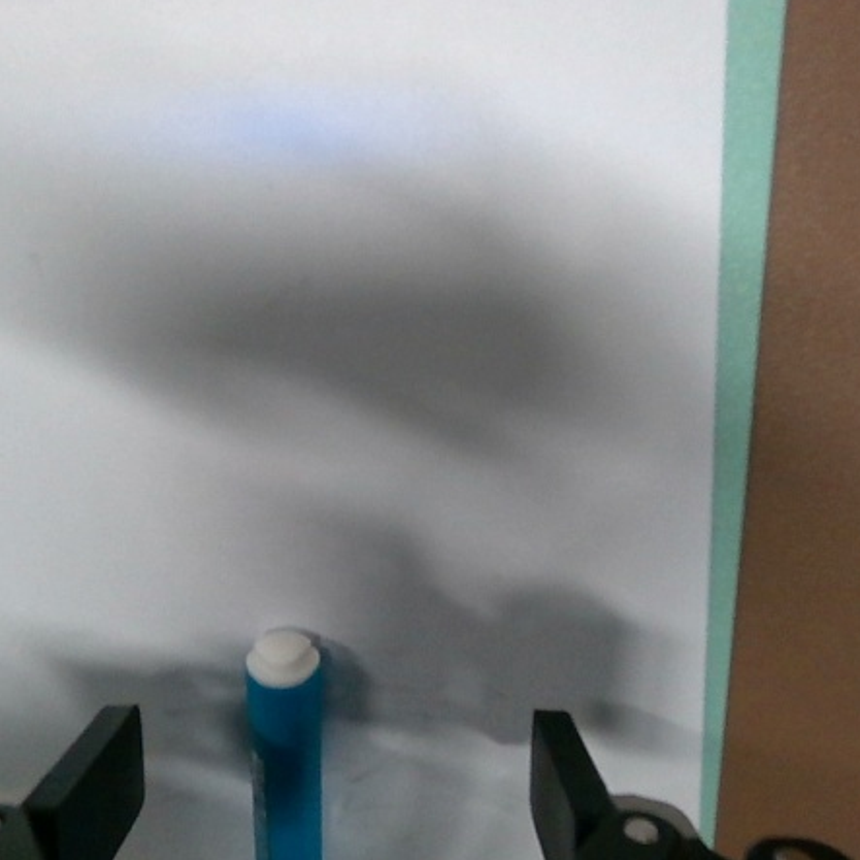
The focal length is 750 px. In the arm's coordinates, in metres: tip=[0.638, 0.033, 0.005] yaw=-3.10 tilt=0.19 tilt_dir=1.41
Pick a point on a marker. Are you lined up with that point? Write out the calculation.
Marker: pixel (286, 810)
Where the gripper would land: (346, 717)
Error right in the picture ~ -0.013 m
Error up in the picture ~ -0.015 m
Picture right, in the arm's axes = (cos(yaw), sin(yaw)) = (cos(-3.10), sin(-3.10)) = (-0.999, -0.042)
Picture up, in the arm's axes = (-sin(yaw), cos(yaw)) = (0.042, -0.999)
Move = error right * picture right + error up * picture up = -0.013 * (-0.999, -0.042) + (-0.015) * (0.042, -0.999) = (0.012, 0.016) m
Target = tip + move = (0.638, 0.033) + (0.012, 0.016) = (0.650, 0.049) m
Distance to move = sqrt(0.012**2 + 0.016**2) = 0.02000 m
Lined up (within 0.02 m)? 0.02000 >= 0.02, so no
